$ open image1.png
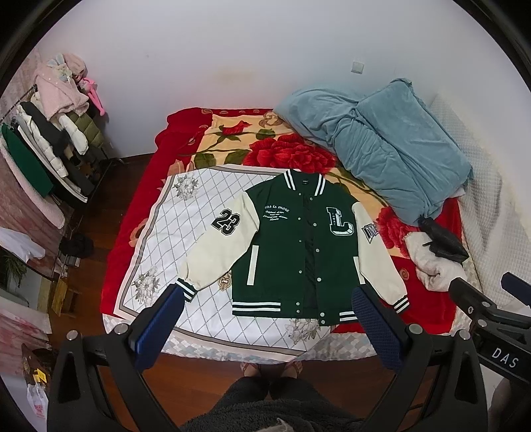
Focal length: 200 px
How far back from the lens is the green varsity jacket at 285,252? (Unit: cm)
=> The estimated depth of the green varsity jacket at 285,252 from the camera is 78.0 cm.
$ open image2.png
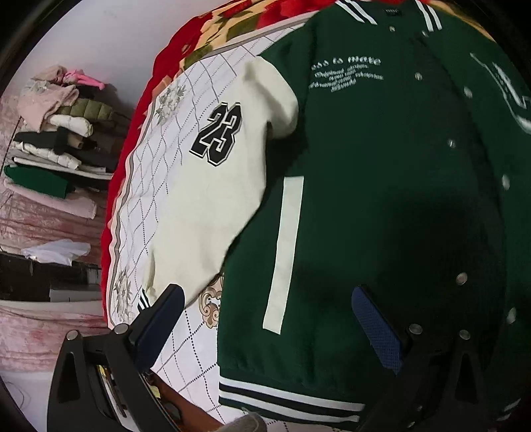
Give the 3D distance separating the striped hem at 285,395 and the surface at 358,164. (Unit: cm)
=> Taking depth into account, the striped hem at 285,395 and the surface at 358,164 are 23.4 cm apart.
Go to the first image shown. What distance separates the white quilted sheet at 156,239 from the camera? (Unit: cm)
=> The white quilted sheet at 156,239 is at a depth of 82.0 cm.
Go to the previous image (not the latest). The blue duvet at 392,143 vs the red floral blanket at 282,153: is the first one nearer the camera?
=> Yes
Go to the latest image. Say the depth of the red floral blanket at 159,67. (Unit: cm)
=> By my estimate, the red floral blanket at 159,67 is 61.5 cm from the camera.
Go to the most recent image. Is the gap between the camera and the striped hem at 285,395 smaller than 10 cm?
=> No
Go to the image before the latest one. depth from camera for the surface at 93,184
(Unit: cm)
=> The surface at 93,184 is at a depth of 144.7 cm.
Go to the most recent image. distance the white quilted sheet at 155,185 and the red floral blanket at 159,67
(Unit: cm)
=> The distance from the white quilted sheet at 155,185 to the red floral blanket at 159,67 is 70.2 cm.
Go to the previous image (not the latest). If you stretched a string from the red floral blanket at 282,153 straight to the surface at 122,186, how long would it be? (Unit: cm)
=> The red floral blanket at 282,153 and the surface at 122,186 sit about 152.1 cm from each other.
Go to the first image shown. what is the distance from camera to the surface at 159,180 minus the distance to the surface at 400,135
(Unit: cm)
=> Measured from the camera, the surface at 159,180 sits behind the surface at 400,135 by 16.8 cm.
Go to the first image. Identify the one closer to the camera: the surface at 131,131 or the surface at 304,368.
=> For the surface at 131,131 versus the surface at 304,368, closer to the camera is the surface at 304,368.
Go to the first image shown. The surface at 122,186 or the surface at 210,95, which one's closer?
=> Out of the surface at 210,95 and the surface at 122,186, closest to the camera is the surface at 210,95.
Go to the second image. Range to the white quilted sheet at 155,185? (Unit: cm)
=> The distance from the camera to the white quilted sheet at 155,185 is 41.0 cm.
